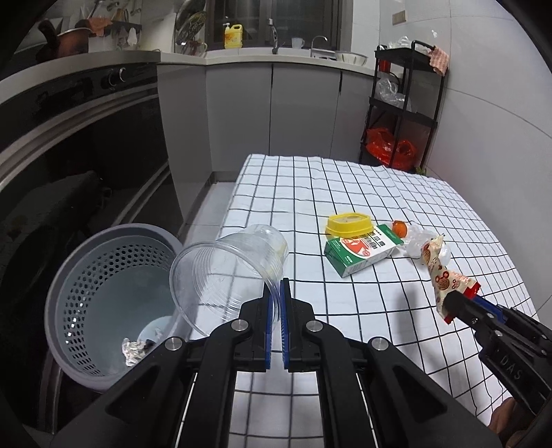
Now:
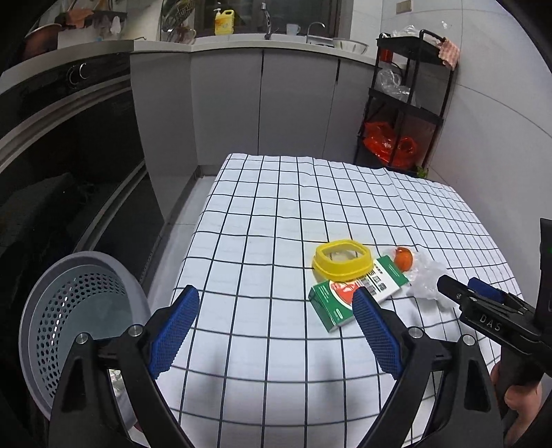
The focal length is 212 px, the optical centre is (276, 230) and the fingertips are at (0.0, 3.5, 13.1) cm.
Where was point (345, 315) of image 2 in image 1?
[354, 260]
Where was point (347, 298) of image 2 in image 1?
[354, 249]
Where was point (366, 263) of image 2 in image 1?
[367, 225]
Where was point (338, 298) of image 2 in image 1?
[348, 249]
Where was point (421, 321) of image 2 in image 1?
[418, 276]
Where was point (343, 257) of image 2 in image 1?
[350, 220]
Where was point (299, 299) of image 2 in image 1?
[317, 254]
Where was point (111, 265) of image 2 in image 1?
[158, 232]
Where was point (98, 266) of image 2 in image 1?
[140, 236]
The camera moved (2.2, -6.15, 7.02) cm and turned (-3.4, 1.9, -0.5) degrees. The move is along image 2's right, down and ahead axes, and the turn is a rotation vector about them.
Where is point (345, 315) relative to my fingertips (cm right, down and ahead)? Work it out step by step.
Match in image 1: (354, 260)
Lens distortion: too large to triangulate
Depth by eye ~ 19.3 cm
Right of the camera ~ 7.0 cm
Down from the camera ~ 8.5 cm
From the fingertips = (right, down, depth) - fingertips = (7.0, 8.5, 19.3) - (0.0, 3.5, 13.1) = (7.0, 5.0, 6.2) cm
Is that point where the fingertips would close? no
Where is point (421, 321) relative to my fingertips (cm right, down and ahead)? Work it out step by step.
Match in image 1: (418, 276)
Lens distortion: too large to triangulate
Depth by eye ~ 20.7 cm
Right of the camera ~ 18.6 cm
Down from the camera ~ 11.7 cm
From the fingertips = (right, down, depth) - fingertips = (18.6, 11.7, 20.7) - (0.0, 3.5, 13.1) = (18.6, 8.2, 7.6) cm
Is that point where the fingertips would close? no
